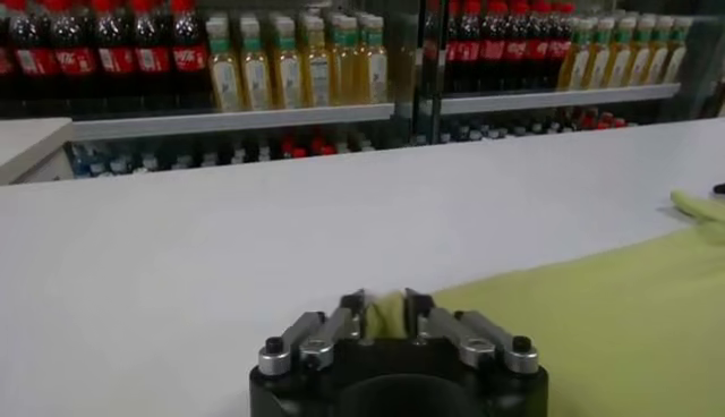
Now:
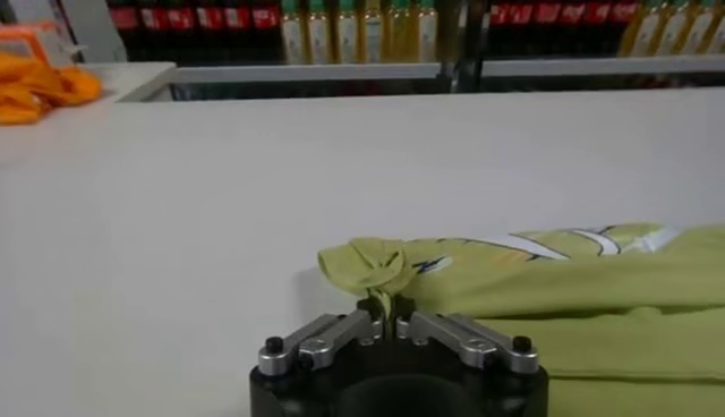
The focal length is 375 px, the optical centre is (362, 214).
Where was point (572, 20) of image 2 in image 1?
[516, 57]
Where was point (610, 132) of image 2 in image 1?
[655, 179]
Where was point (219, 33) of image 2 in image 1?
[130, 78]
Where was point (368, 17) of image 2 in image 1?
[313, 57]
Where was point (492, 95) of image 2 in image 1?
[496, 142]
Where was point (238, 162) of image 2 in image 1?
[202, 285]
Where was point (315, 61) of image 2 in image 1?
[254, 107]
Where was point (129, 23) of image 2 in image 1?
[2, 68]
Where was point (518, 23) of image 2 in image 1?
[467, 60]
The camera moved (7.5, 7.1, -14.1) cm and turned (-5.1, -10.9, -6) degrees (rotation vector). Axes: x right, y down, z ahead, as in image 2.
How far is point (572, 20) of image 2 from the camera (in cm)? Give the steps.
In image 1: (516, 57)
Lens distortion: small
Without the rotation = (516, 57) rotated by (5.1, 10.9, 6) degrees = (638, 19)
Shift in x = 638 − 572 = 66 px
Pixels from centre = 638 − 362 = 276 px
Depth = (focal length × move right − pixels from centre × move ahead) / shift = (375 × 7.5 − 276 × (-14.1)) / 66 = (2812.5 − (-3891.6)) / 66 = 6704.1 / 66 = 101.6 cm
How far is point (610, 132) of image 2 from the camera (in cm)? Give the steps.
In image 1: (655, 179)
Lens distortion: small
Without the rotation = (655, 179) rotated by (5.1, 10.9, 6) degrees = (801, 176)
Shift in x = 801 − 610 = 191 px
Pixels from centre = 801 − 362 = 439 px
Depth = (focal length × move right − pixels from centre × move ahead) / shift = (375 × 7.5 − 439 × (-14.1)) / 191 = (2812.5 − (-6189.9)) / 191 = 9002.4 / 191 = 47.1 cm
